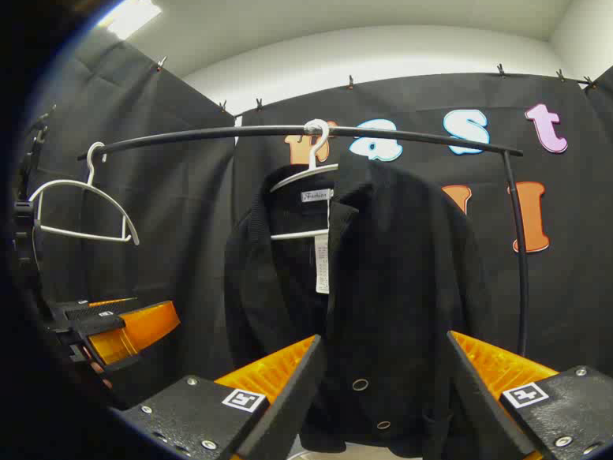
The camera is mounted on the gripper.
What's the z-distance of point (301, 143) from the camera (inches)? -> ~48.2 in.
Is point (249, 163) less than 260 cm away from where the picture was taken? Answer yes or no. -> Yes.
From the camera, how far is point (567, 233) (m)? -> ~0.562 m.
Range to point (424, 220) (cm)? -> ~25.1 cm.
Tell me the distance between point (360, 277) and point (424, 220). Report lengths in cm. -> ~10.2 cm.
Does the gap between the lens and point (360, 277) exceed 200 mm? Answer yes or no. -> Yes.
